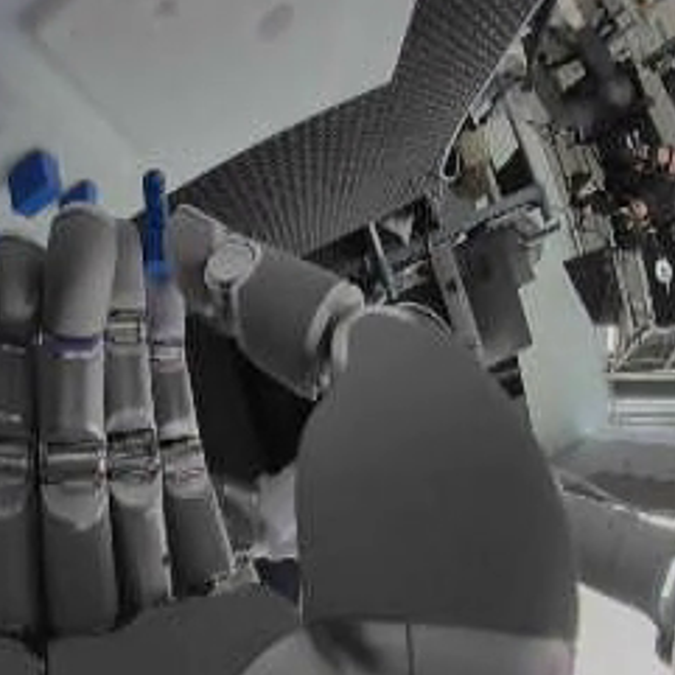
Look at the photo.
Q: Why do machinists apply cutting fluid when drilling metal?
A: It cools and lubricates the cut, which helps the drill bit last longer.
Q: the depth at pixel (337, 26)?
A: 16.8 cm.
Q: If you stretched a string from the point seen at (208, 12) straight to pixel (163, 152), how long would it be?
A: 8.9 cm.
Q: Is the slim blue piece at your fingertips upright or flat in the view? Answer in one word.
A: Upright
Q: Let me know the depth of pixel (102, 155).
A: 15.4 cm.
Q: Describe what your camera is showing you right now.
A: My grey jointed robot hand is at a pale work surface with small blue pieces near its fingertips, and a cluttered area is visible on the right.
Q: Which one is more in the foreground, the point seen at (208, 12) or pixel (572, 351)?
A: The point seen at (208, 12).
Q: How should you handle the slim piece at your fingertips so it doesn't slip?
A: Keep a steady, gentle pinch on it and move slowly.
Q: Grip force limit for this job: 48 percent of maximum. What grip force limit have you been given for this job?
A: My grip force limit is 48 percent of maximum.
